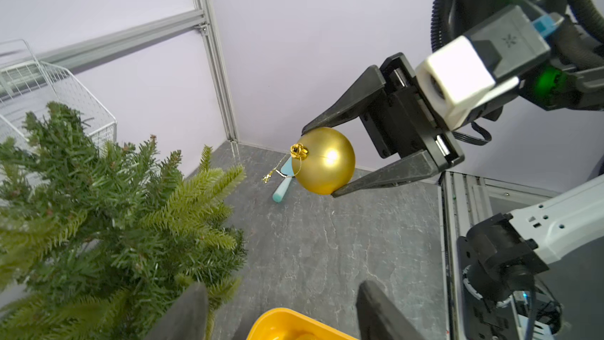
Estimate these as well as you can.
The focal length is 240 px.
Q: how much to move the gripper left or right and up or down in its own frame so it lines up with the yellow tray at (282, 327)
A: Right: 0.008 meters, down: 0.316 meters.
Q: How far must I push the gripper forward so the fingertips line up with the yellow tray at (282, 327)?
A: 0.172 meters.
